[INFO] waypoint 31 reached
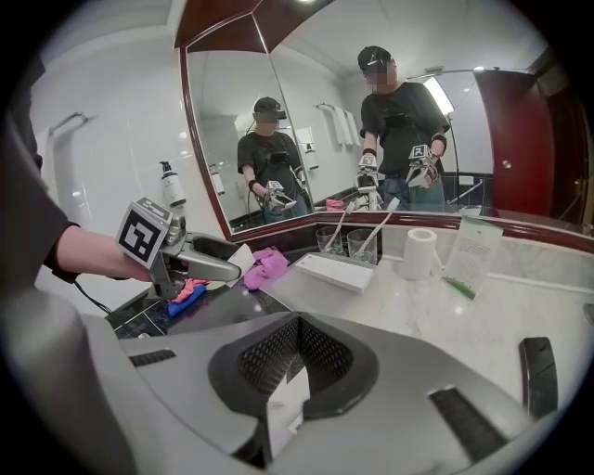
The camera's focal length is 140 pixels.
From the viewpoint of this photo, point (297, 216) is 517 mm away.
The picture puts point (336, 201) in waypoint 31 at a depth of 1045 mm.
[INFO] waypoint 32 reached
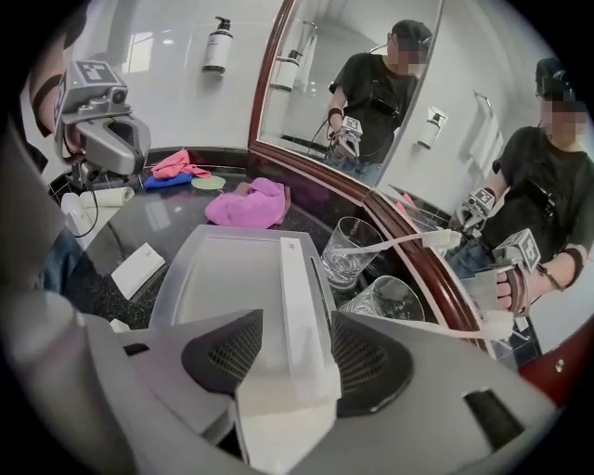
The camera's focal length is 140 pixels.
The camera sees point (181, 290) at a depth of 119 mm.
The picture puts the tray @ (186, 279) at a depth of 129 mm.
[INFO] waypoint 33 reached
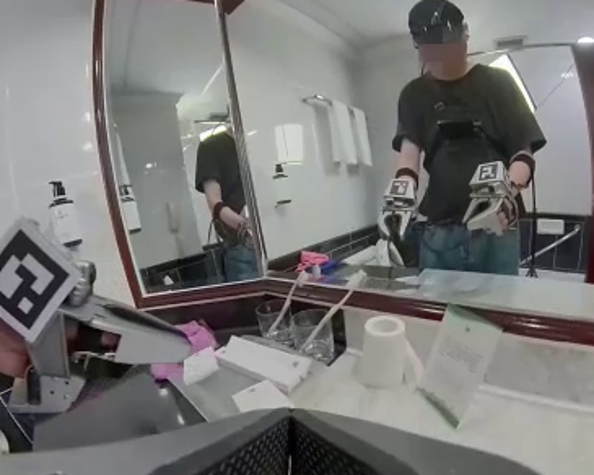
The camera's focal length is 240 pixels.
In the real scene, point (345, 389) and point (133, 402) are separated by 405 mm, point to point.
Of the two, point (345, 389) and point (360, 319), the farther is point (360, 319).
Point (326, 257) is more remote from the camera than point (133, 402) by 799 mm.
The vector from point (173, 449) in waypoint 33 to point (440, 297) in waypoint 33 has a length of 389 mm.
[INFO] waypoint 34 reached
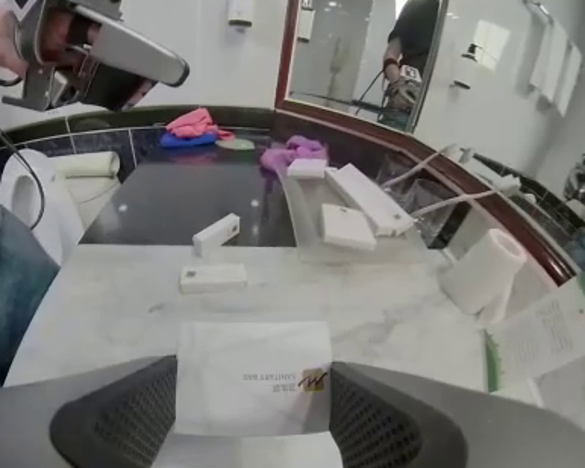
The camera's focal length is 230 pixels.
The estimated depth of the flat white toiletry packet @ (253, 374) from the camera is 88 mm.
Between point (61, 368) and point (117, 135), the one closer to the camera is point (61, 368).
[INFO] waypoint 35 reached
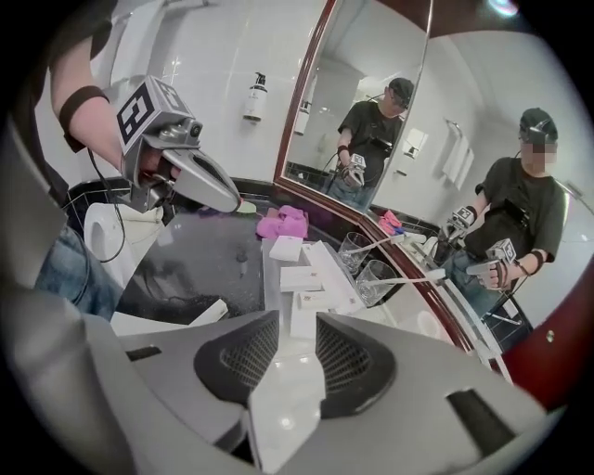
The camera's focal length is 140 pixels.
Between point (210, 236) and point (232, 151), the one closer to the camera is point (210, 236).
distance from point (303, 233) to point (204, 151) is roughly 495 mm
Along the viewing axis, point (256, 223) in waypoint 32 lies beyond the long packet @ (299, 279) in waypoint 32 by 107 mm.
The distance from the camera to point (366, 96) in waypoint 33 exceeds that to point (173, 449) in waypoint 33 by 1621 mm.
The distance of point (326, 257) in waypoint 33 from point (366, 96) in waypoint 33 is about 1286 mm.
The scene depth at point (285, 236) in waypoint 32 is 229 mm.
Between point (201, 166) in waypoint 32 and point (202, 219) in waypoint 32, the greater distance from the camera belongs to point (201, 166) in waypoint 32.
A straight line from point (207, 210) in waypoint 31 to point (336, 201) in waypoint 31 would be 875 mm long.
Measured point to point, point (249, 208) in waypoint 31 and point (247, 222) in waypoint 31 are 58 mm apart.
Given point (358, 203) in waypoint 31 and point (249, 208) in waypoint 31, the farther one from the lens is point (249, 208) in waypoint 31.
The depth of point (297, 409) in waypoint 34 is 84 mm.
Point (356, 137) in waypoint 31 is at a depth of 1158 mm.
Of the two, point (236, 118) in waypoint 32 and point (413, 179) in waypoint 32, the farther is point (413, 179) in waypoint 32.
